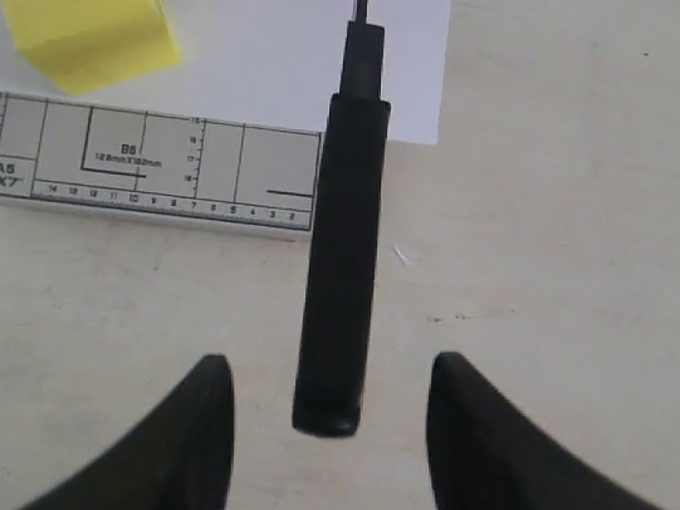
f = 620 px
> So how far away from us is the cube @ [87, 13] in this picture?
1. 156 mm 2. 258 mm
2
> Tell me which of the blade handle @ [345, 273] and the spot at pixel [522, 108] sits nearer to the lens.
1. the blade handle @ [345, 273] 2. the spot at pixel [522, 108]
1
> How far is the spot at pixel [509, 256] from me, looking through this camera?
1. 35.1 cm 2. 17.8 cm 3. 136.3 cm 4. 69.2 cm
1
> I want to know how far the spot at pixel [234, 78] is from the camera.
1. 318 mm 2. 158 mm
1
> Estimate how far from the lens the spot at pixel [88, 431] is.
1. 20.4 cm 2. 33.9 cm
2
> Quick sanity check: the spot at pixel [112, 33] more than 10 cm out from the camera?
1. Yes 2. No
1
